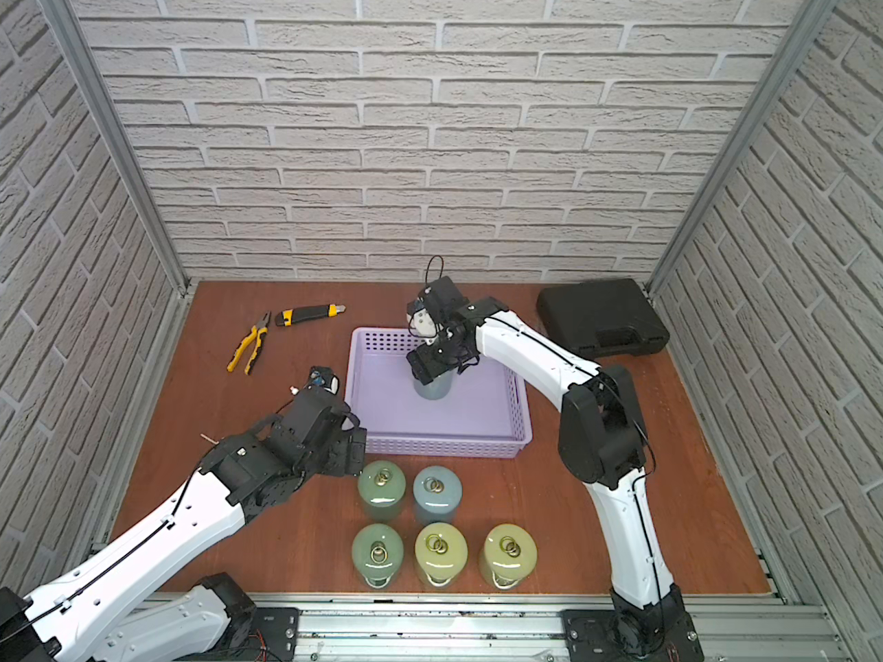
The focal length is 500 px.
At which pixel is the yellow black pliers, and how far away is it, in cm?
(255, 334), 110.4 cm
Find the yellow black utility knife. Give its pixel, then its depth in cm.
(283, 318), 113.8 cm
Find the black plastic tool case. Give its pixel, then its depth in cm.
(612, 317), 110.0 cm
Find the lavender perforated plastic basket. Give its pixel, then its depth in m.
(488, 409), 1.006 m
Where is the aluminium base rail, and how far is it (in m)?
(340, 656), 0.747 m
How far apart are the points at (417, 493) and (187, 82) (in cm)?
82.7
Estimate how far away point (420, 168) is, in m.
1.024
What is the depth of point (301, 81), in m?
0.894
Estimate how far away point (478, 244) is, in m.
1.184
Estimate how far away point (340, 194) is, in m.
1.077
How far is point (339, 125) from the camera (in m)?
0.957
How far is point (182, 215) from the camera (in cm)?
111.6
